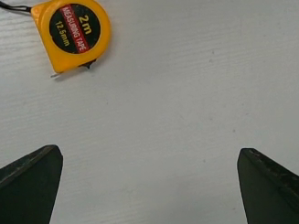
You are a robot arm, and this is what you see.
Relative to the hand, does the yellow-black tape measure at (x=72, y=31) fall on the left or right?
left
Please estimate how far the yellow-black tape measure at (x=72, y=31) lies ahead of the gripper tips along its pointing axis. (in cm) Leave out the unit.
14.7
